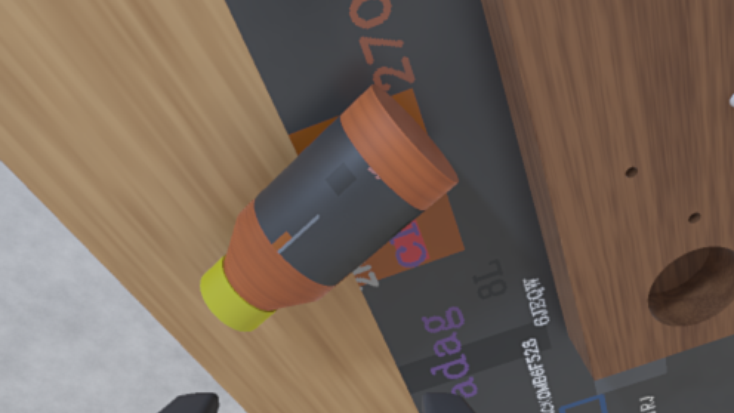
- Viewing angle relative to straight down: 29°
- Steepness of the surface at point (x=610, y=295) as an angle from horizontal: 0°
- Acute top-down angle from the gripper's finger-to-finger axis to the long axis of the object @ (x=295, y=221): 43°
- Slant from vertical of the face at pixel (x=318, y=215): 64°
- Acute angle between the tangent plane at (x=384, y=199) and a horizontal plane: 1°
